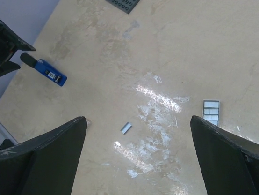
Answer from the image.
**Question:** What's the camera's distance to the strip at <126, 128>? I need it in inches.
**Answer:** That's 16.5 inches.

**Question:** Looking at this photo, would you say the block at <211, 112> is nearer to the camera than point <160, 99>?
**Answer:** yes

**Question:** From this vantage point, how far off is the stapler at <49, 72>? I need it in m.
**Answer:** About 0.522 meters from the camera.

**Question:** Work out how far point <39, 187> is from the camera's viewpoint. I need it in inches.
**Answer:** Around 3.3 inches.

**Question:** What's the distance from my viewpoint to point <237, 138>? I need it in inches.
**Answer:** Estimated at 3.6 inches.

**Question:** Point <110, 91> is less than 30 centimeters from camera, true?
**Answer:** no

